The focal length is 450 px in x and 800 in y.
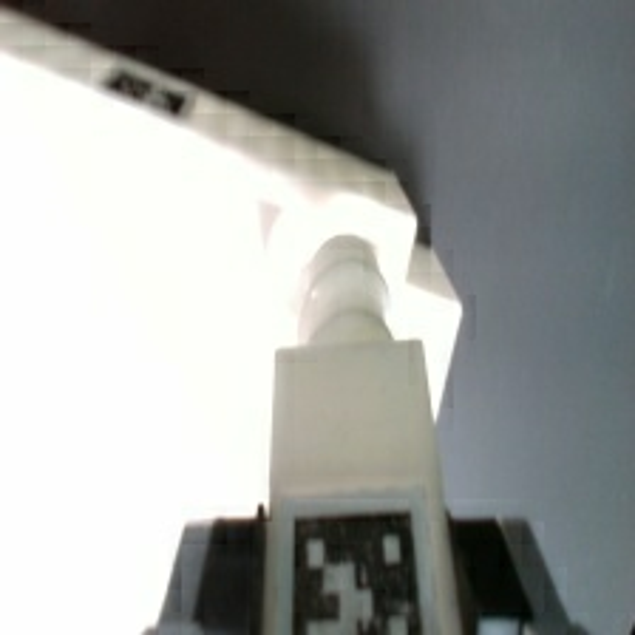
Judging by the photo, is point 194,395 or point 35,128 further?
point 194,395

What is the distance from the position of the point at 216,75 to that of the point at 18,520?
0.130m

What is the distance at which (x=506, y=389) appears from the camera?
0.617 ft

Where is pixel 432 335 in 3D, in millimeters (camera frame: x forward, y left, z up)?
(152, -38, -4)

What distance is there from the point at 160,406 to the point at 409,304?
9.8cm

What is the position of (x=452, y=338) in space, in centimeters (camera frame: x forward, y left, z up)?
(15.3, -4.4, -0.5)

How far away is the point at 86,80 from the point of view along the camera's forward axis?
0.122 m

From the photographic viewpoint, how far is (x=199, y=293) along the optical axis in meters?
0.165

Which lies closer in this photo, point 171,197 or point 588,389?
point 171,197

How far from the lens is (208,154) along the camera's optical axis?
0.127 metres

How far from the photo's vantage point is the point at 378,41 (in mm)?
150

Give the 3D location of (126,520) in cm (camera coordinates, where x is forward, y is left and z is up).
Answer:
(18.5, 8.1, -4.8)

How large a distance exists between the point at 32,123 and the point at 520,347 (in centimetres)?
18.4

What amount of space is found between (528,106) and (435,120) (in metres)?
0.034

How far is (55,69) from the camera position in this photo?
120mm

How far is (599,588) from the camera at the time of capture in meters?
0.221

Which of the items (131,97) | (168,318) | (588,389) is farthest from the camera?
(588,389)

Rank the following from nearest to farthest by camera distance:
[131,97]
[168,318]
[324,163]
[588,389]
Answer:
[131,97] < [324,163] < [168,318] < [588,389]

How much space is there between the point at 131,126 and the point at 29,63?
0.027 meters

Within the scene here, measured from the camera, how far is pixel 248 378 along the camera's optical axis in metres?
0.175

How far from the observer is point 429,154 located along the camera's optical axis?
0.161 metres

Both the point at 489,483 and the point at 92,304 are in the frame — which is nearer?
the point at 92,304
